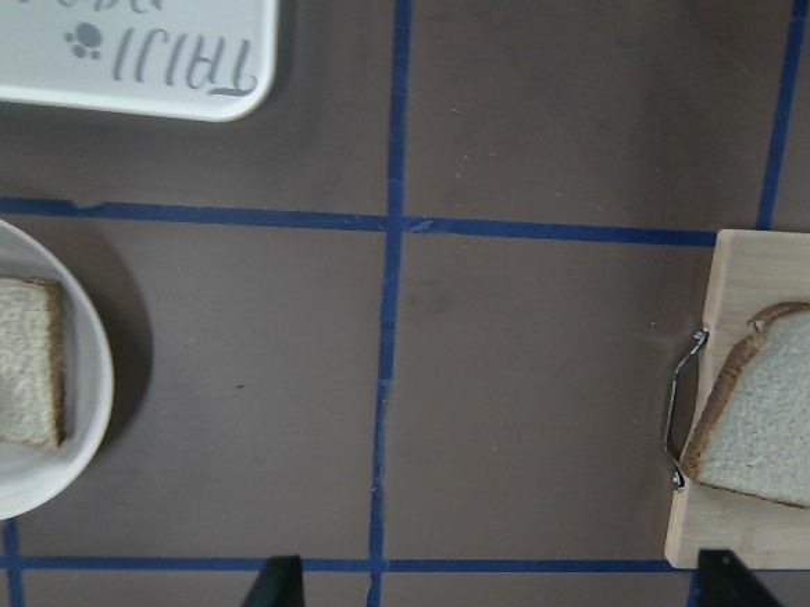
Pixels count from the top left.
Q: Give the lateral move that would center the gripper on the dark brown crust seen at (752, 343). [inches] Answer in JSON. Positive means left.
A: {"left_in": -7.1}
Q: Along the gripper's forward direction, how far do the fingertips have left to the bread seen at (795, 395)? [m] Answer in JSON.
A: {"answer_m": 0.259}
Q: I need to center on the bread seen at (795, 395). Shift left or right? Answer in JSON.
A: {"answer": "right"}
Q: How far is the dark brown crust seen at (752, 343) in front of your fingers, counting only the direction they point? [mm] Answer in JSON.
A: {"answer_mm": 256}
